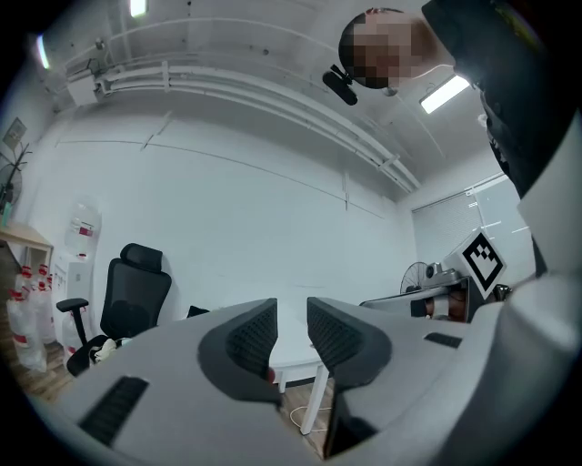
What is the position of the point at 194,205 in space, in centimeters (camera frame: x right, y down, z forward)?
(-84.3, -23.9, 103.7)

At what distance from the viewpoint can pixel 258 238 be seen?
3.903ft

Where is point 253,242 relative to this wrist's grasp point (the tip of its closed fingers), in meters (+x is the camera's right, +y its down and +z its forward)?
(-0.337, 0.032, 1.053)

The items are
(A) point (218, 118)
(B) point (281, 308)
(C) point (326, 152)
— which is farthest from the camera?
(C) point (326, 152)

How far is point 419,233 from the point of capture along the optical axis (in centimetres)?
175.7

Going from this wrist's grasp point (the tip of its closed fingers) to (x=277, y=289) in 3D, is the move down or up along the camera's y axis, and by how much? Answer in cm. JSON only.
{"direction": "down", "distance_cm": 44.6}

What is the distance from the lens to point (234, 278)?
103.6 centimetres

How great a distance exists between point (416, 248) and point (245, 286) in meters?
2.503

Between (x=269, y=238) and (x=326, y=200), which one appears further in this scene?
(x=326, y=200)

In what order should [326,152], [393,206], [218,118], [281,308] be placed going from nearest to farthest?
1. [281,308]
2. [218,118]
3. [326,152]
4. [393,206]

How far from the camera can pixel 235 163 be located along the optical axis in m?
1.267

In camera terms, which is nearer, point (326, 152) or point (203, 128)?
point (203, 128)

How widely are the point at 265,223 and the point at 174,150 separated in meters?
1.266

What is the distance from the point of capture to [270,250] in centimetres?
120.4

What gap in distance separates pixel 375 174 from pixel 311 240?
2042mm

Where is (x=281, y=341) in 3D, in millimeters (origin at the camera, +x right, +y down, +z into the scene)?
(-58, 644, 684)

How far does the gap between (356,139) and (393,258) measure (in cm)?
184.1

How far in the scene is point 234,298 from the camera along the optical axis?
995mm

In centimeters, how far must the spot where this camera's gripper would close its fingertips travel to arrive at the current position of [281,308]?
117.8

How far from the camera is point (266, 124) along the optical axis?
1570 mm

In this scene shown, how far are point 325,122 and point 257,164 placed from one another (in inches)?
36.30

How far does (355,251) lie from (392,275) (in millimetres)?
913

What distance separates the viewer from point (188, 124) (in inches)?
45.25

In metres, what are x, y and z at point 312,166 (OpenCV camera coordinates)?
(0.271, -0.859, 1.657)

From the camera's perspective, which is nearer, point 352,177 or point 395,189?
point 352,177

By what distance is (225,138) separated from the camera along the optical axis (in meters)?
1.288

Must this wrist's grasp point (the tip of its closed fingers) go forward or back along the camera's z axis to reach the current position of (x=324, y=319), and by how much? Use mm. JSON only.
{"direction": "back", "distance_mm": 23}
